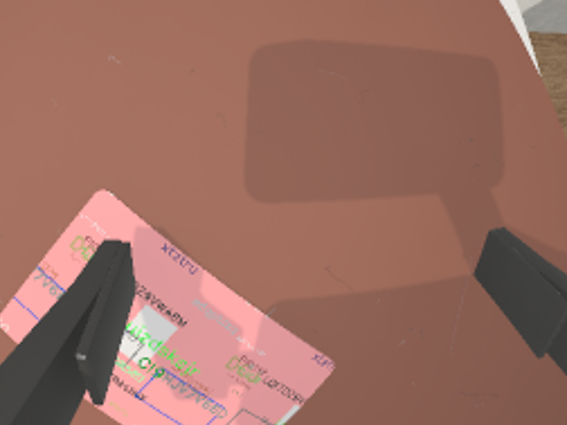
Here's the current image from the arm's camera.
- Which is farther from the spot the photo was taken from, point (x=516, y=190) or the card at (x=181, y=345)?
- point (x=516, y=190)
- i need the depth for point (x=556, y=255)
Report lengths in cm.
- ~13.8 cm
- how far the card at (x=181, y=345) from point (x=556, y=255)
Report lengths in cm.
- ~15.0 cm
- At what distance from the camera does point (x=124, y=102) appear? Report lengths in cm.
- ~9.4 cm
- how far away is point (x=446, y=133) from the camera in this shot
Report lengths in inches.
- ~4.7 in
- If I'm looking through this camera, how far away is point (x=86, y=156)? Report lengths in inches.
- ~3.6 in
